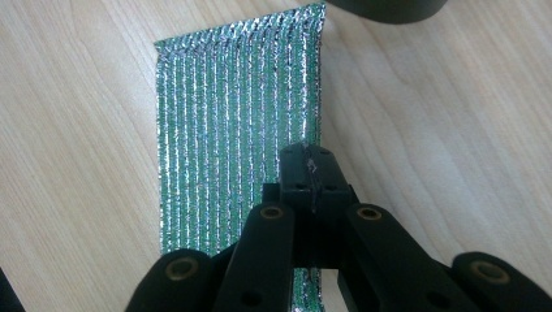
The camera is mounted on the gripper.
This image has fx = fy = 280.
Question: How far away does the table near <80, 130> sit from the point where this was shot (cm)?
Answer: That's 16.1 cm.

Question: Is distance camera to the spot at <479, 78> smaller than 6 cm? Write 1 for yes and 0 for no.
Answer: 0

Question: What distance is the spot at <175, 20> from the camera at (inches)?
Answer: It's 6.1 in away.

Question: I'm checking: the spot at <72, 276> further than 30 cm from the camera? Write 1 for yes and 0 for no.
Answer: 0

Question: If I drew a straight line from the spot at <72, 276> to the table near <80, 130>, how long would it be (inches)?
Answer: My estimate is 3.4 in.

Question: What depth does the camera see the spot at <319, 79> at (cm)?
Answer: Around 13.8 cm.

